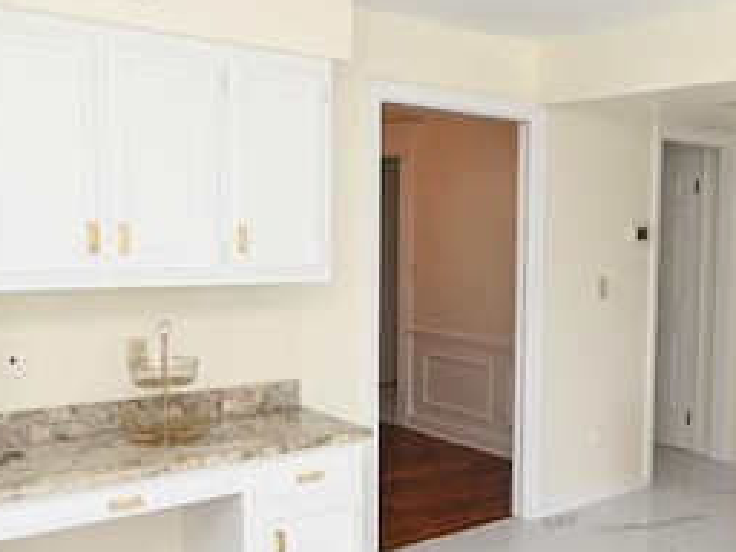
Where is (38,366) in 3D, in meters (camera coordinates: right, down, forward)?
(-1.14, 0.32, 3.39)

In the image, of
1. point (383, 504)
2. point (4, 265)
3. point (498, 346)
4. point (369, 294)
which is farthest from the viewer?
point (498, 346)

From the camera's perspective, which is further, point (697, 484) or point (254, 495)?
point (697, 484)

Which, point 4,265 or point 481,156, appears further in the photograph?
point 481,156

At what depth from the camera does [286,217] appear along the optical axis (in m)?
3.57

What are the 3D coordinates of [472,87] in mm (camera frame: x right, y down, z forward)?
(530, -924, 4484)

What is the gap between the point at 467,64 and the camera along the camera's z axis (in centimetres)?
447

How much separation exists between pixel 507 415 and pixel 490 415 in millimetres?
181

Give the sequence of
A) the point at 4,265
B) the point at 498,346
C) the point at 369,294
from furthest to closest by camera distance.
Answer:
the point at 498,346 > the point at 369,294 > the point at 4,265

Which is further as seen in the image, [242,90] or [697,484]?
[697,484]

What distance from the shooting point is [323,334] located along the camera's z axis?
13.3ft

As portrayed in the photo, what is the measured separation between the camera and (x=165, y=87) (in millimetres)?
3290

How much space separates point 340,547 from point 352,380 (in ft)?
2.95

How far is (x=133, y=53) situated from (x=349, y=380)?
1.69 m

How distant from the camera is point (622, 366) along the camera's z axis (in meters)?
5.22

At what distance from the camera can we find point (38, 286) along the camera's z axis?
310 cm

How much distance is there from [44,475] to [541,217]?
2.80 m

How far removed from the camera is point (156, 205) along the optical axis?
10.8 ft

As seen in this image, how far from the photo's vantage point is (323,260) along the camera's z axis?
3670 millimetres

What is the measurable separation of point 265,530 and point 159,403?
69 cm

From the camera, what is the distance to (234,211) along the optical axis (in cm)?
344

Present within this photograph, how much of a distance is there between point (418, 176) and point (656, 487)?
2.86 m

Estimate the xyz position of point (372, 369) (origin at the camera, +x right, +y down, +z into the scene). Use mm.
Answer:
(34, 436, 4240)
